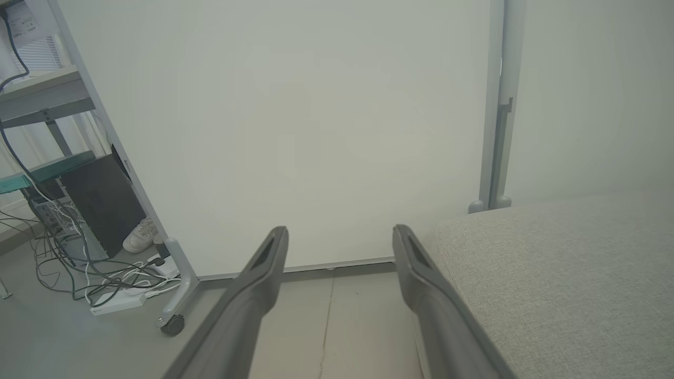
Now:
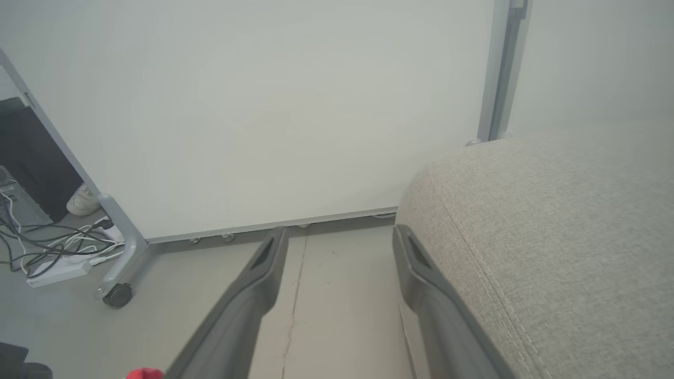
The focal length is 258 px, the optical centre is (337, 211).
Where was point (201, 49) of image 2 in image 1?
[264, 135]
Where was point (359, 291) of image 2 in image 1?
[381, 329]
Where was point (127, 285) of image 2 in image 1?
[181, 316]
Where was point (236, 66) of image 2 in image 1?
[288, 147]
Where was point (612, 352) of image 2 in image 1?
[531, 355]
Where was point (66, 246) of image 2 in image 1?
[123, 279]
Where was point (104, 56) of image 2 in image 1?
[192, 138]
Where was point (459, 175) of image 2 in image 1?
[455, 240]
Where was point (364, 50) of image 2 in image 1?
[385, 136]
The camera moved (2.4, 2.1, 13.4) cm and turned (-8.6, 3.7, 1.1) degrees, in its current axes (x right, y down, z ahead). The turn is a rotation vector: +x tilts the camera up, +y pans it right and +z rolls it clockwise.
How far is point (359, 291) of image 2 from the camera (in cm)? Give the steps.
In image 1: (381, 329)
Lens distortion: small
With the camera's turn undone = (381, 329) rotated by (8.6, -3.7, -1.1) degrees = (364, 283)
Parallax in y = 283 - 291 = -8 px, too small to triangulate
Estimated depth: about 59.5 cm
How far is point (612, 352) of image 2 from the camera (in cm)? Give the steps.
In image 1: (531, 355)
Lens distortion: too large to triangulate
Estimated depth: about 12.1 cm
